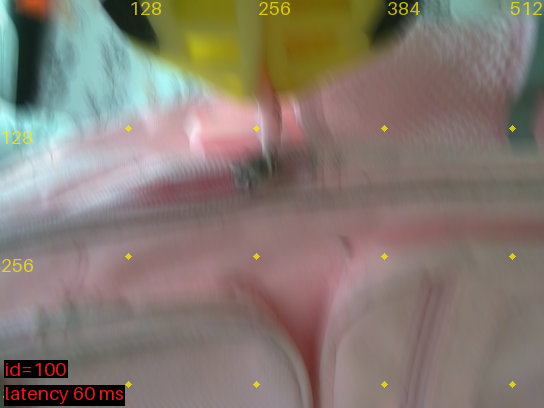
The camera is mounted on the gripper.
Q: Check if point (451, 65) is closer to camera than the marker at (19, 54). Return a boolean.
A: True
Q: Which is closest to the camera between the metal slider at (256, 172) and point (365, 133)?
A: metal slider at (256, 172)
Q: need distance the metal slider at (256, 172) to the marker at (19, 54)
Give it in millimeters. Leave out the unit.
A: 220
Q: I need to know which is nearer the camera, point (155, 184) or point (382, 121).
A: point (155, 184)
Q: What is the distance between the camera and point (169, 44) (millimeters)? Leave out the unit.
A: 63
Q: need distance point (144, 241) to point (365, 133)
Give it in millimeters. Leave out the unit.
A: 89
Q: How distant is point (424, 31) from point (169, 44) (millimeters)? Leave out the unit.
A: 106
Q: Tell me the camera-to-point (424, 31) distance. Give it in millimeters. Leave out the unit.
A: 125
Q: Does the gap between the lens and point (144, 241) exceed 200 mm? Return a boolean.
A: False
